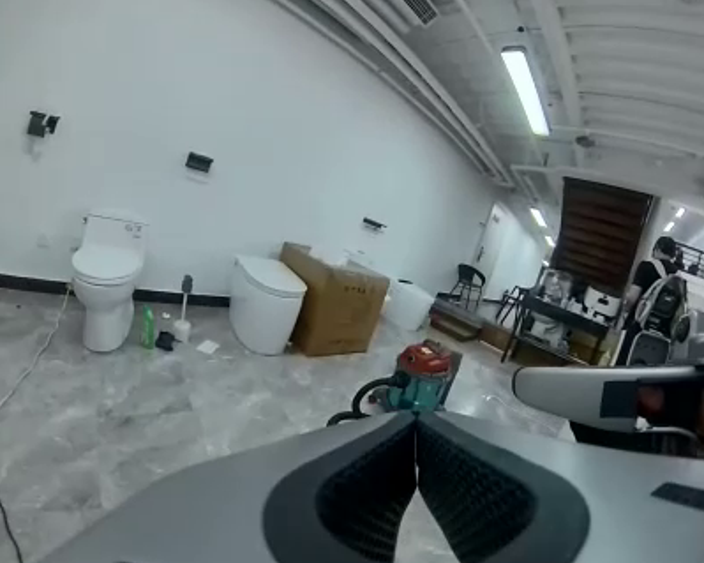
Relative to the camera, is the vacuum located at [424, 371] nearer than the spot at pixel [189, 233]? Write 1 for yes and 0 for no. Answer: 1
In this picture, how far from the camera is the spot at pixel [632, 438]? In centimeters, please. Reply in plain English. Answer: 8 centimeters from the camera.
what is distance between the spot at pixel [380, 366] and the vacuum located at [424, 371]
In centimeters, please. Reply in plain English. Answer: Looks like 77 centimeters.
